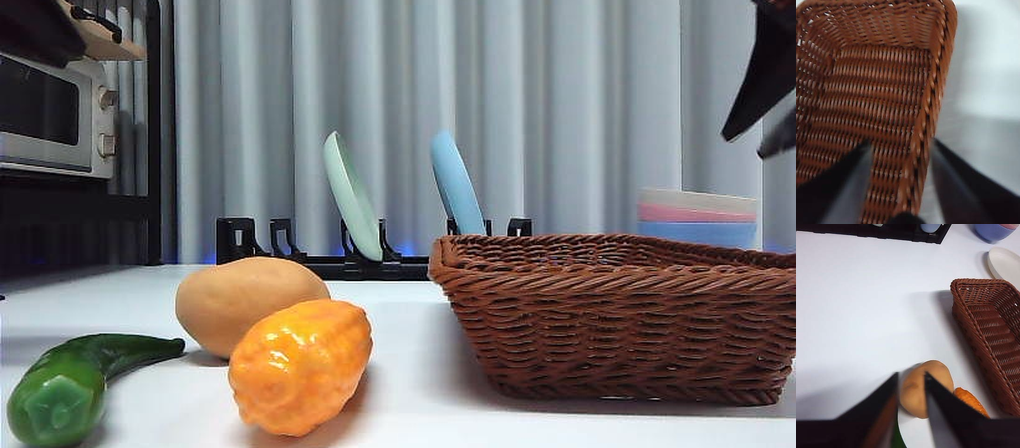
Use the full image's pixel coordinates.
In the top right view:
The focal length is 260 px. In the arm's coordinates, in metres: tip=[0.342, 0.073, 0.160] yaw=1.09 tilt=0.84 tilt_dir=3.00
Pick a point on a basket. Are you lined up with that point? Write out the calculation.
Basket: at (855, 77)
Spot straight below the gripper: (950, 174)
Offset right in the picture ≈ -0.101 m
Offset up in the picture ≈ 0.112 m
Picture right, in the arm's axes = (cos(yaw), sin(yaw)) = (cos(1.09), sin(1.09)) = (0.462, 0.887)
Picture up, in the arm's axes = (-sin(yaw), cos(yaw)) = (-0.887, 0.462)
Move = offset right × picture right + offset up × picture up = -0.101 × (0.462, 0.887) + 0.112 × (-0.887, 0.462) = (-0.146, -0.038) m
Target = tip + move = (0.342, 0.073) + (-0.146, -0.038) = (0.196, 0.035) m
Distance to move = √((-0.146)² + (-0.038)²) = 0.151 m
Lined up (within 0.02 m)? 0.151 ≥ 0.02, so no
